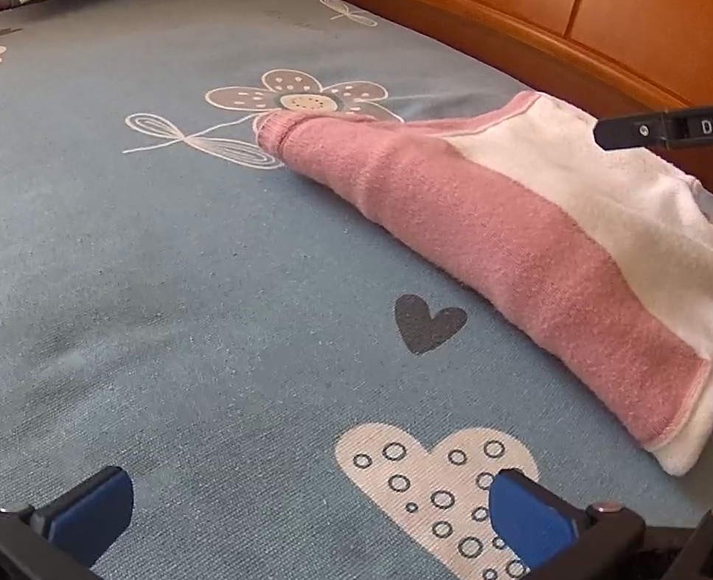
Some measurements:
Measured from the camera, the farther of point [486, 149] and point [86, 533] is point [486, 149].
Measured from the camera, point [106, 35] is 51 cm away.
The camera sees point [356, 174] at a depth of 29 cm.
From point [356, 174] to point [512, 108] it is 20 cm.
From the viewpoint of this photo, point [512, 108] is 41 cm away.
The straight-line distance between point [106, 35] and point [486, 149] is 44 cm.
